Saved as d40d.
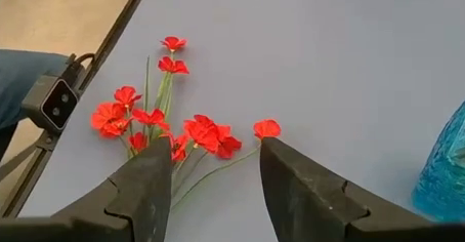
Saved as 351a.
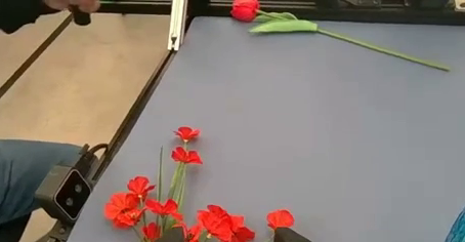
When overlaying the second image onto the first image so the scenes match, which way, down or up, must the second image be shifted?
up
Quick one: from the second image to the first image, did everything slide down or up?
up
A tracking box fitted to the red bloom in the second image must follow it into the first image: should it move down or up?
up
